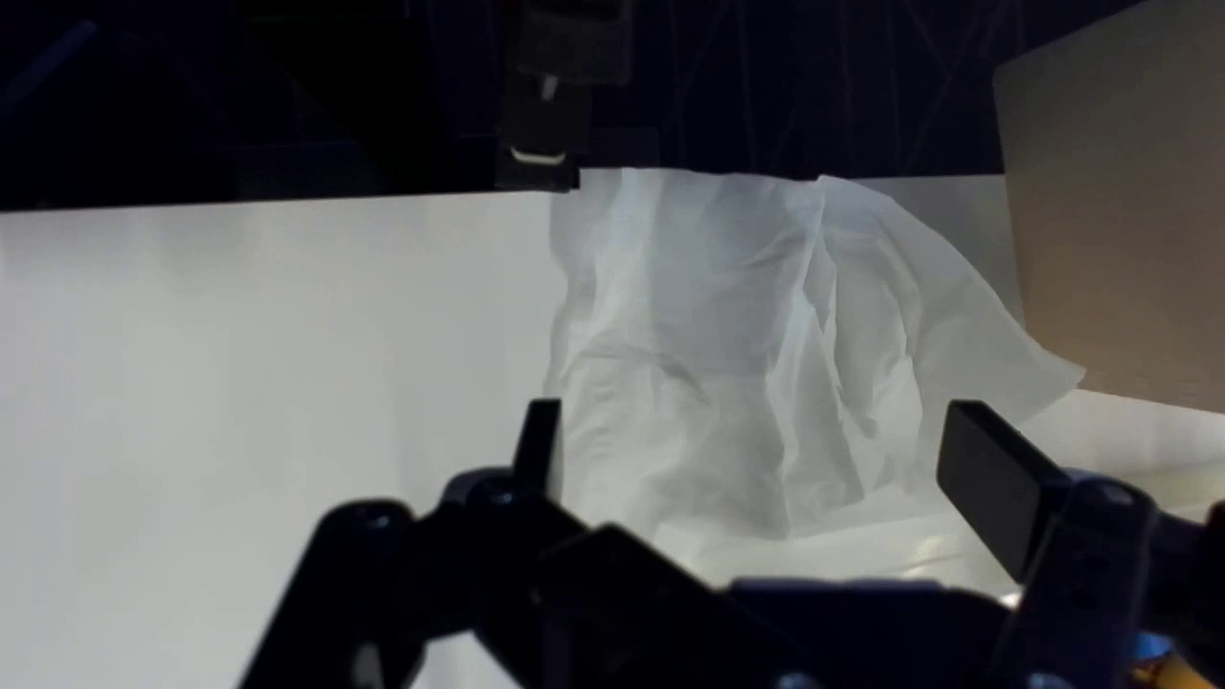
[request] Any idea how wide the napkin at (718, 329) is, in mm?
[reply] approx. 207 mm
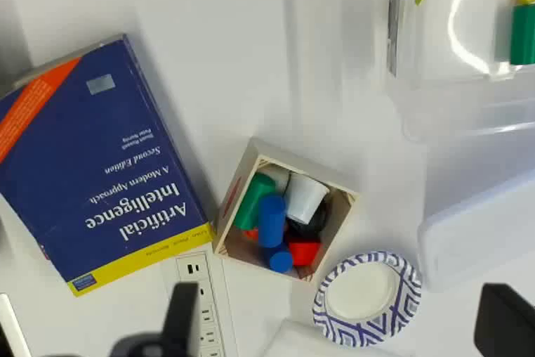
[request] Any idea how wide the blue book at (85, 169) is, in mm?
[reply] approx. 182 mm
